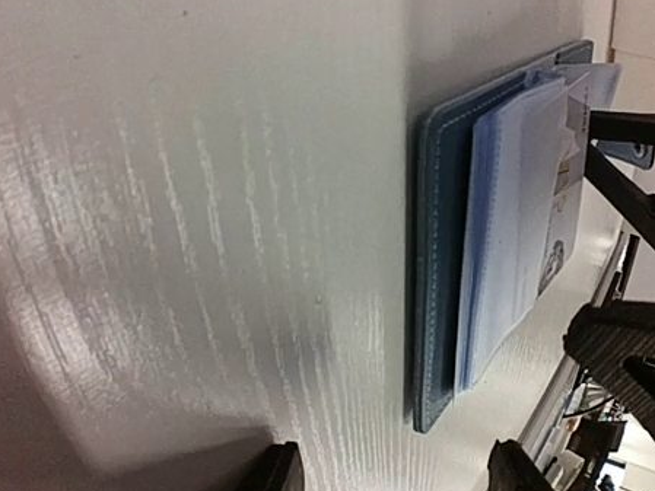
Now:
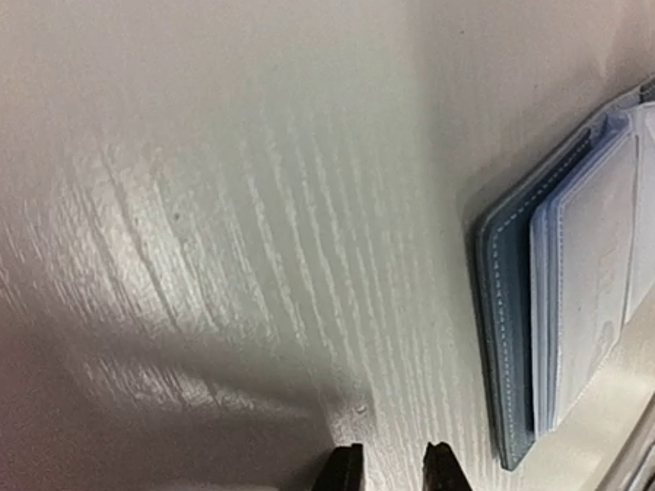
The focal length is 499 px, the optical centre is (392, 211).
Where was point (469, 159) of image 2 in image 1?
[430, 56]
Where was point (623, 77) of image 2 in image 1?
[555, 35]
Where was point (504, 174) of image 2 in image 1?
[455, 83]
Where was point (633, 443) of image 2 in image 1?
[535, 422]
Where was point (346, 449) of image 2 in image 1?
on the gripper
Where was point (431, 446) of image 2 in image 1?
on the gripper
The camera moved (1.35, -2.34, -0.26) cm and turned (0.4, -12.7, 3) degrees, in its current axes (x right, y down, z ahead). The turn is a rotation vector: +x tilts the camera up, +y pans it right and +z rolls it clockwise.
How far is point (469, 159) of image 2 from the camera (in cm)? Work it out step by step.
In image 1: (430, 56)
Lens distortion: small
Without the rotation = (430, 56) rotated by (-0.4, 12.7, -3) degrees = (536, 49)
Disparity in y = 49 − 159 = -110 px
Pixels from centre = 49 − 211 = -162 px
Depth = (focal length × move down − pixels from centre × move ahead) / disparity = (499 × (-2.34) − (-162) × (-0.26)) / (-110) = (-1167.66 − 42.12) / (-110) = -1209.78 / (-110) = 11.0 cm
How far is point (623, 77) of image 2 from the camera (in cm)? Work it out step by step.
In image 1: (555, 35)
Lens distortion: too large to triangulate
Depth by eye ≈ 16.5 cm
